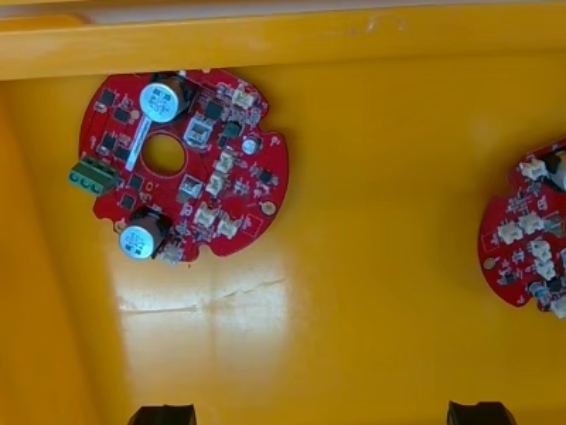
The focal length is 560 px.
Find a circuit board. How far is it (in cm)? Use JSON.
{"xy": [229, 180], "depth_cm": 23.8}
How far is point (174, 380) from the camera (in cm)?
30.0
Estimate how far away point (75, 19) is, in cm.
16.6
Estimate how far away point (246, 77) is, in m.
0.232
